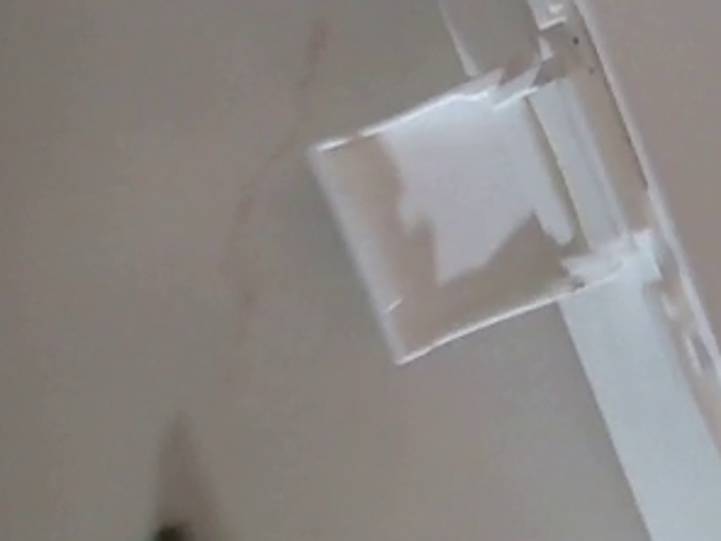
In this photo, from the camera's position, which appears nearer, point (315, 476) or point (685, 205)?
point (315, 476)

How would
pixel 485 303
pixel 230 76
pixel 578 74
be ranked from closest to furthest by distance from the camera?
pixel 578 74, pixel 485 303, pixel 230 76

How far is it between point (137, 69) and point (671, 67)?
13.4 centimetres

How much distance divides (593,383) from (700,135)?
0.072 m

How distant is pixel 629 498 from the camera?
0.240 meters

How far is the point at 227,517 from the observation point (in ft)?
0.724

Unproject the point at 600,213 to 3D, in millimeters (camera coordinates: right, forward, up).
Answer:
(45, 178, 11)

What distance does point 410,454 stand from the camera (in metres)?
0.230

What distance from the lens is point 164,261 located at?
0.222m

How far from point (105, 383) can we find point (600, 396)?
11.8cm

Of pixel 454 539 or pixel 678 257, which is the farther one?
pixel 454 539

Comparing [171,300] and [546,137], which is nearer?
[546,137]

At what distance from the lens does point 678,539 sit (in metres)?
0.231

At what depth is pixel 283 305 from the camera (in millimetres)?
227

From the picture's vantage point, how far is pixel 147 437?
21.9cm

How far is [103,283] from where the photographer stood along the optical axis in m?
0.220

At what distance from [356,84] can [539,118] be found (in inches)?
2.47

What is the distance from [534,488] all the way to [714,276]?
0.074 m

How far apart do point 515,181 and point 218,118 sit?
0.072 meters

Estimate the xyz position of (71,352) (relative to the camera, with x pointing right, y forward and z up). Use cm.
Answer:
(-6.3, 21.7, -1.8)

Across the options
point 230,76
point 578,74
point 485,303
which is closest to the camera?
point 578,74

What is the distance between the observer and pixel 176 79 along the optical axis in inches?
8.89

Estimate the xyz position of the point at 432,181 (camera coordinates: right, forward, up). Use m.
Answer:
(0.016, 0.205, 0.019)
